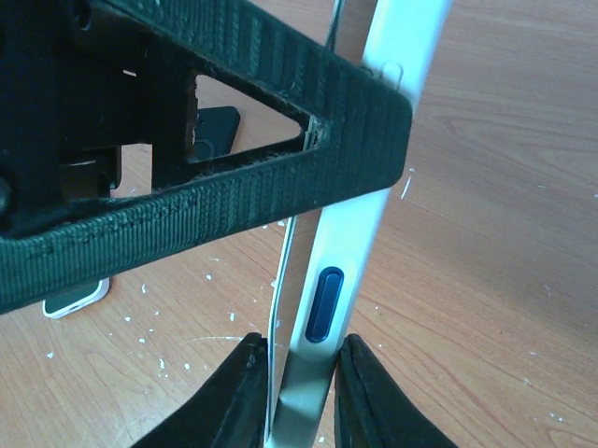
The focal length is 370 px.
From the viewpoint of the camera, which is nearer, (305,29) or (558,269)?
(558,269)

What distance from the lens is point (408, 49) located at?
62mm

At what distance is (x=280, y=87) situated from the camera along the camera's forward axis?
5.8 cm

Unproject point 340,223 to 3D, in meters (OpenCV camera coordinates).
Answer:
(0.009, 0.000, 0.075)

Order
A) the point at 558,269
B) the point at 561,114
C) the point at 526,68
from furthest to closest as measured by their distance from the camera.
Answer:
the point at 526,68
the point at 561,114
the point at 558,269

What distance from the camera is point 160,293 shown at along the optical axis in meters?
0.354

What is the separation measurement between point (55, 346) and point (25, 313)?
6.9 centimetres

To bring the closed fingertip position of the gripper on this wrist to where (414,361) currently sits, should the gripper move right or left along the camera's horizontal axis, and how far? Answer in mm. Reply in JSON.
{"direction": "right", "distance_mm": 81}

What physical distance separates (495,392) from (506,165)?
180mm

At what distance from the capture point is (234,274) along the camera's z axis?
0.338 m

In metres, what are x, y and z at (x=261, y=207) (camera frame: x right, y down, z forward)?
(-0.007, -0.003, 0.064)

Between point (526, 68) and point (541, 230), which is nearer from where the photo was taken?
point (541, 230)

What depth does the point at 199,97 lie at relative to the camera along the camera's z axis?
476 millimetres

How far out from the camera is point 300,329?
8.3 centimetres

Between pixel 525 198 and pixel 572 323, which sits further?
pixel 525 198

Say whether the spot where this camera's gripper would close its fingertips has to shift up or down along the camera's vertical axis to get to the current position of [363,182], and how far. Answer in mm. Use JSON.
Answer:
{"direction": "up", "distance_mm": 40}

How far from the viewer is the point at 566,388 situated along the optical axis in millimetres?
227

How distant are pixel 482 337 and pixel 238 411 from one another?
0.242 metres

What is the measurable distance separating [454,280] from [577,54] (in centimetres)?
24.9

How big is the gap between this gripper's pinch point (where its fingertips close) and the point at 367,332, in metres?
0.198

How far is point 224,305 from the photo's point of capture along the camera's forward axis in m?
0.327

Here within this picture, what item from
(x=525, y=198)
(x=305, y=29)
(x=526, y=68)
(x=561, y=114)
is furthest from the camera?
(x=305, y=29)

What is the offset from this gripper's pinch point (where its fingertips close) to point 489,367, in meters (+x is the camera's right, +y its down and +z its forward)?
(0.127, 0.065, 0.149)

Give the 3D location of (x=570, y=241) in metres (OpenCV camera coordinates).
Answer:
(0.199, 0.014, 0.265)

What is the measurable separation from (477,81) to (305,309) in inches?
14.13

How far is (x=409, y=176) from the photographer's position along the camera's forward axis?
1.082ft

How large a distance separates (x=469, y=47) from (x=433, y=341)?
0.303 metres
